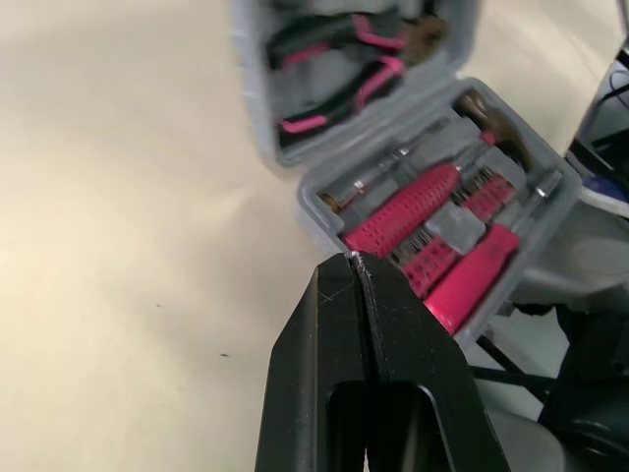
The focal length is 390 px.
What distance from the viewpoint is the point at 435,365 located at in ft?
0.196

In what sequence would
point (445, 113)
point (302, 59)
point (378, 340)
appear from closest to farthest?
point (378, 340)
point (302, 59)
point (445, 113)

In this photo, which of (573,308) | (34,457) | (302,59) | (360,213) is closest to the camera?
(34,457)

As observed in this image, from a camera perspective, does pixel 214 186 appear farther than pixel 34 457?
Yes

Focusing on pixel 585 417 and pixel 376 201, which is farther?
pixel 585 417

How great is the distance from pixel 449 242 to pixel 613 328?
0.658 feet

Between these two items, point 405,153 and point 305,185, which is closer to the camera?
point 305,185

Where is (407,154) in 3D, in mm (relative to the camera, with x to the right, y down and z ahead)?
(58, -48, 238)

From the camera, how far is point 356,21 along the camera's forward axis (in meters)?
0.187

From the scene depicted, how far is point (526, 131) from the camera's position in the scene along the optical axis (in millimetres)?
269

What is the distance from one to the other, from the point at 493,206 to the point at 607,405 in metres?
0.166

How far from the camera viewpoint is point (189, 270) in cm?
17.5

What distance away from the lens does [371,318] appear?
67 millimetres

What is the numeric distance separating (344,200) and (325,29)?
8.3 centimetres

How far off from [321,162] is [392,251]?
0.203 feet

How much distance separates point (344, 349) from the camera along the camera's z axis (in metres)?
0.061

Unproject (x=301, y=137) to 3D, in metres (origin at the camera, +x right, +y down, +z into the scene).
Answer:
(-0.006, -0.049, 0.199)

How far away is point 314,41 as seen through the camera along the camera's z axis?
6.81 inches

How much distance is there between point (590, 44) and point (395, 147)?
377mm

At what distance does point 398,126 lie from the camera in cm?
24.5

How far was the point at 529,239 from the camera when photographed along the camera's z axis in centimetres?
23.2

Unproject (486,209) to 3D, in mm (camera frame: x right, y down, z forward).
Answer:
(104, -14, 232)

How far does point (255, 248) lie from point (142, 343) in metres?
0.064
